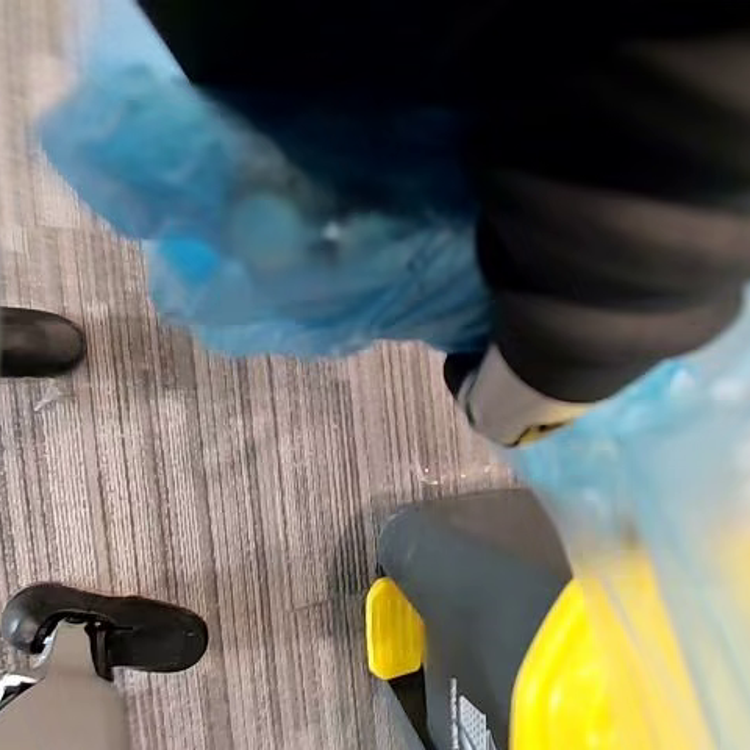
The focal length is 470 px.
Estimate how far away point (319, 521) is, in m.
0.62
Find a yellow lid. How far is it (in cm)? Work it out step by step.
Location: (394, 625)
Endpoints: (395, 585), (395, 677)
Size in pixels = 677 - 585 = 92 px
True size ≈ 11.3 cm
Distance from the camera = focal length * true size / size in pixels = 470 * 11.3 / 92 = 57.7 cm
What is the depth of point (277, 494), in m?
0.60
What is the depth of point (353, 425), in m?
0.64
